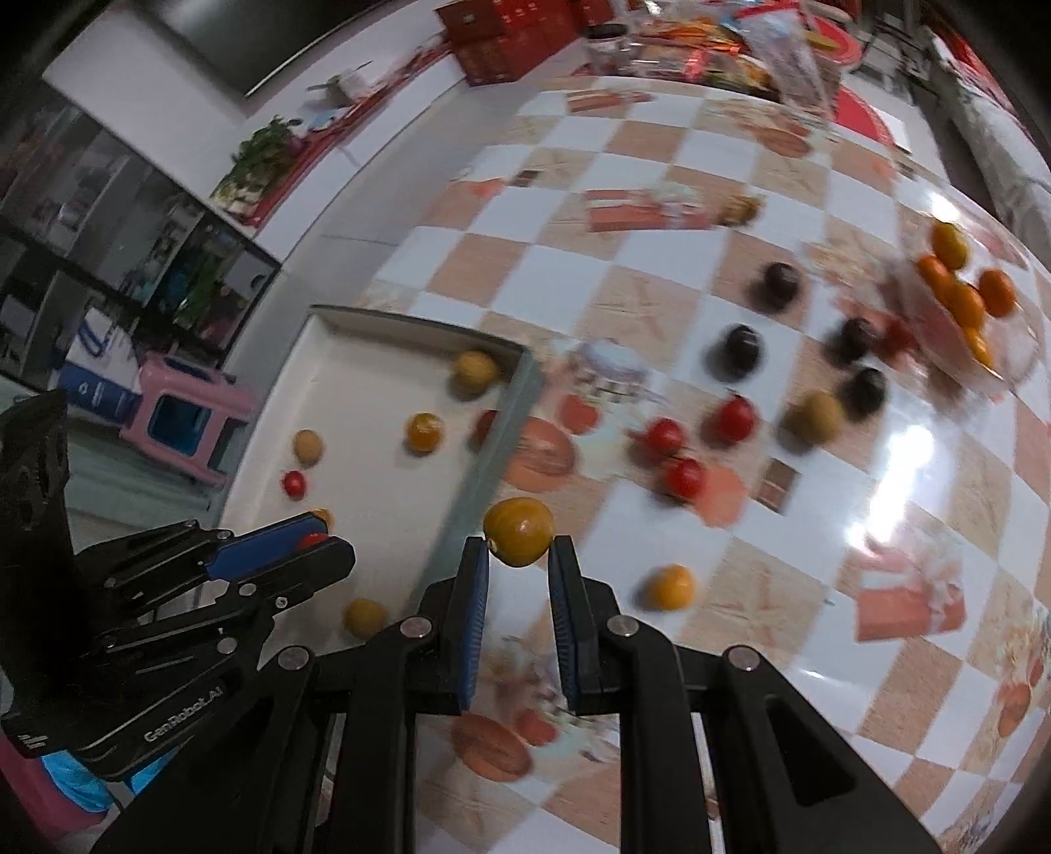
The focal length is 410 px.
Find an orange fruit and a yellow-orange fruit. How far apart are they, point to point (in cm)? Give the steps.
Orange fruit: at (669, 586), depth ≈ 16.6 cm
Yellow-orange fruit: at (518, 521), depth ≈ 11.6 cm
Gap across the image ≈ 8.0 cm
Depth gap = 16.6 − 11.6 = 5.0 cm
Straight-line distance = √(gap across the image² + depth gap²) = √(8.0² + 5.0²) = 9.4 cm
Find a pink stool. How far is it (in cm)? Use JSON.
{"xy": [191, 413], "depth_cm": 114.6}
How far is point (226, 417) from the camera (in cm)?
116.0
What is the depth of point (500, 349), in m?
0.223
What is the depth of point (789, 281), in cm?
17.8
